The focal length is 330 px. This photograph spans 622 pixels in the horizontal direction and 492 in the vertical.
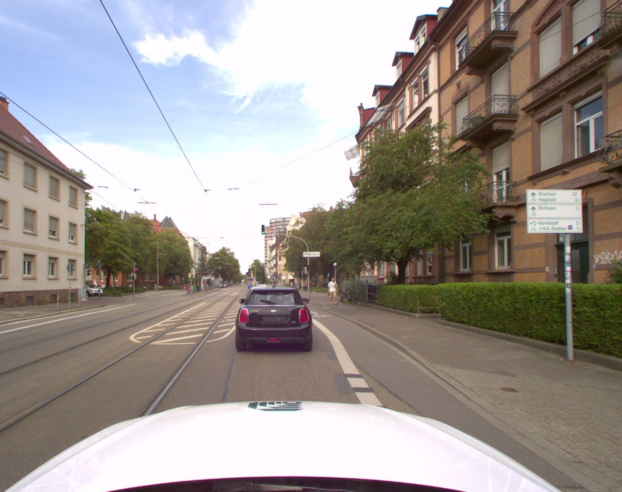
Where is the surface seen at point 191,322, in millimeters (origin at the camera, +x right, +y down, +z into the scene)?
(-4861, 3043, 12563)

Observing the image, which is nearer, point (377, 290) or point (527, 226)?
point (527, 226)

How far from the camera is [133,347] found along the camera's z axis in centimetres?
741

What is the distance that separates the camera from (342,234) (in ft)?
54.1

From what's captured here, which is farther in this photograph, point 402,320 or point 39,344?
point 402,320

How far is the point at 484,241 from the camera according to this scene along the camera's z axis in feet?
56.3

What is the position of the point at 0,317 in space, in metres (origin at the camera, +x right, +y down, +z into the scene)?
(-14.99, 3.37, 13.82)

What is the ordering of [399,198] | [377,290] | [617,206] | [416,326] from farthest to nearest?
[377,290]
[399,198]
[617,206]
[416,326]

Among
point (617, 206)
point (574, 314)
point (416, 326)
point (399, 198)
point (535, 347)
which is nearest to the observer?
point (574, 314)

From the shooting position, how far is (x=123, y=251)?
1777 inches

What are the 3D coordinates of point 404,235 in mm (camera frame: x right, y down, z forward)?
(3555, -327, 13512)

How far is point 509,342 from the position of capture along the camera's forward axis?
7.68m

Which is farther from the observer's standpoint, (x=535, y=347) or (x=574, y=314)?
(x=535, y=347)

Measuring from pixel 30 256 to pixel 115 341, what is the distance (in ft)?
60.2

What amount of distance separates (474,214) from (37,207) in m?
26.4

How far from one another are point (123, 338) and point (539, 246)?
15.5 meters

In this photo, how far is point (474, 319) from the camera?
9165 mm

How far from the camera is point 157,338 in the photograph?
8.76 metres

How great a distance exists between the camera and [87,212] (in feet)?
106

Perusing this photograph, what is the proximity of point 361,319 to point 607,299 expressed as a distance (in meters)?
7.80

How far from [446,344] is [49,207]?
2728 centimetres

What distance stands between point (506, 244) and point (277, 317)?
1339 cm

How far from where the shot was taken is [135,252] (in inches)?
2077
